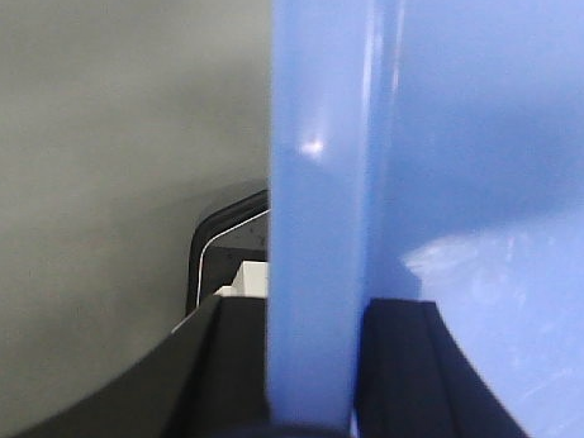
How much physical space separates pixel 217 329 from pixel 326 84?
4.1cm

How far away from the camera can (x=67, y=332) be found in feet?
3.613

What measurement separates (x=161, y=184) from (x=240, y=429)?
3.255 feet

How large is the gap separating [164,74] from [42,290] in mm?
438

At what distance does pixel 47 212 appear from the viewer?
103.1 centimetres

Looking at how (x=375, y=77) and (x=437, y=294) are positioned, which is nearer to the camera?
(x=375, y=77)

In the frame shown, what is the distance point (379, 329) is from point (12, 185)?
1004mm

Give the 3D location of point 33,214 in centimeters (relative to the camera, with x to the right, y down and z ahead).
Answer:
(-41.7, -0.7, 103.1)

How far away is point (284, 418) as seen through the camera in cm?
8.8

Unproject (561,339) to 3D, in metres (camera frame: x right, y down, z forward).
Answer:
(0.055, 0.025, 0.128)

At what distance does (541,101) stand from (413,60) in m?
0.025

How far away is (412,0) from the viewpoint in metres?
0.115

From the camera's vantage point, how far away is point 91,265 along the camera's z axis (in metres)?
1.073

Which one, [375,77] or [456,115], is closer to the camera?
[375,77]

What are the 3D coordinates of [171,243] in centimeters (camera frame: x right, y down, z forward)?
(-20.7, 4.2, 108.5)

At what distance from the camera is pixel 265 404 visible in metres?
0.086

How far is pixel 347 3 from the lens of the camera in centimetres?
8.0

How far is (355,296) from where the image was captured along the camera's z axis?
0.091 m

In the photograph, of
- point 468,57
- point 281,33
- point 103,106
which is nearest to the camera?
point 281,33

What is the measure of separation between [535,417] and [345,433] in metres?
0.067

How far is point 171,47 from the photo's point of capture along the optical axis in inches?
35.47

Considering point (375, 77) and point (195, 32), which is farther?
point (195, 32)

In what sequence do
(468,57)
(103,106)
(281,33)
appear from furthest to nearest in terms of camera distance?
(103,106) > (468,57) > (281,33)
